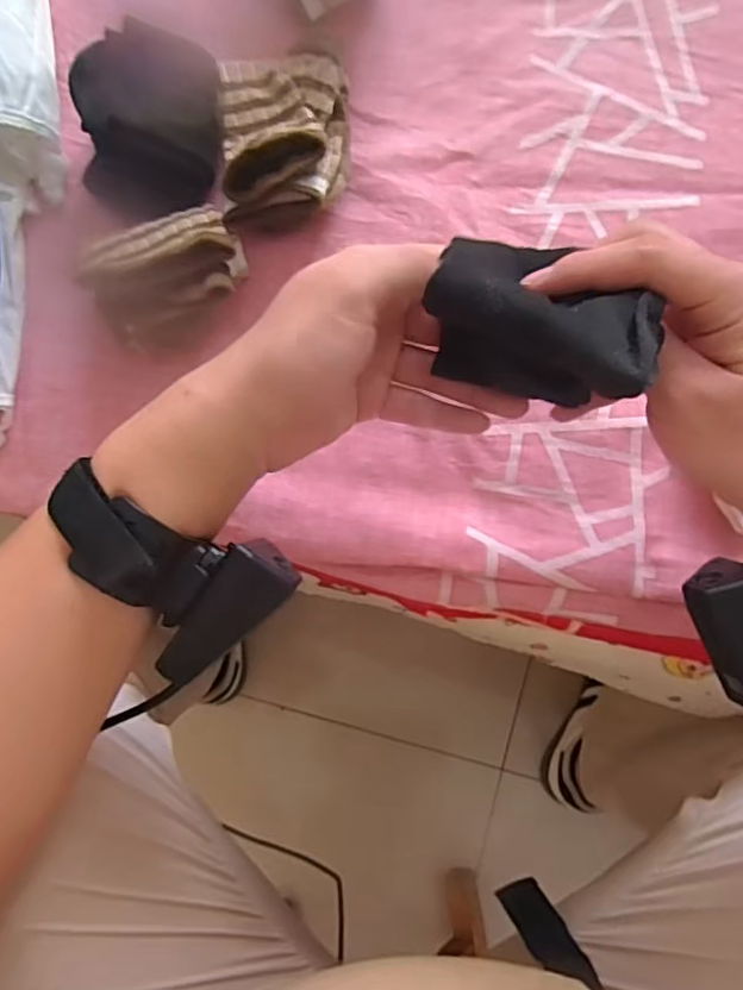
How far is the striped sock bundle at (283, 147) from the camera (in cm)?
39.7
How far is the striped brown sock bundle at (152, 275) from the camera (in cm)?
38.2
